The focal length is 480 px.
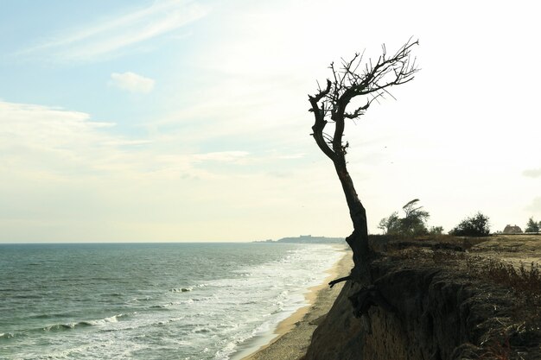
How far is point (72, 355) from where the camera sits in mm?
27391

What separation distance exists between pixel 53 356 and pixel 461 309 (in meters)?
26.7

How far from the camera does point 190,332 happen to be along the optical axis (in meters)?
32.9

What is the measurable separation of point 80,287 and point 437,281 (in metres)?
61.1

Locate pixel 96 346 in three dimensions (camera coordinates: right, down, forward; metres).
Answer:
(-10.64, 10.19, 29.23)

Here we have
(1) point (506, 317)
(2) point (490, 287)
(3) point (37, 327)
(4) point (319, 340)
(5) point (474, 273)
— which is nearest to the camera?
(1) point (506, 317)

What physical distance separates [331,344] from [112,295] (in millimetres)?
42702

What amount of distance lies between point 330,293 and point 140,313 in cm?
1937

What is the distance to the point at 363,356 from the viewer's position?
1362 centimetres

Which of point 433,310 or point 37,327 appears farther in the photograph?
point 37,327

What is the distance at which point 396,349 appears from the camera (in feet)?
34.0

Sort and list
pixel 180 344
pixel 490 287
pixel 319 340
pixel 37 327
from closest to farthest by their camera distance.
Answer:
pixel 490 287, pixel 319 340, pixel 180 344, pixel 37 327

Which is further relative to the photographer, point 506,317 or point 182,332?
point 182,332

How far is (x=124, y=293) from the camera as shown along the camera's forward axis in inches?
2212

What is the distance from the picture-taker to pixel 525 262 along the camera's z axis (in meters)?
14.1

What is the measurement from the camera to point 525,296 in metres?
6.39

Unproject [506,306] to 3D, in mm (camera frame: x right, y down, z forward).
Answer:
(3037, 1621, 6148)

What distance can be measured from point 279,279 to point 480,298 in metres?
65.3

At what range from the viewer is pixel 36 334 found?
111ft

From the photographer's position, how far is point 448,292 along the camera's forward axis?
7621 millimetres

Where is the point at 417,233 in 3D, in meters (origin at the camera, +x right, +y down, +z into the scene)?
(9.95, 3.62, 32.31)

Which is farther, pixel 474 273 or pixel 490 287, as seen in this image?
pixel 474 273

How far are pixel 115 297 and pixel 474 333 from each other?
51.9 metres
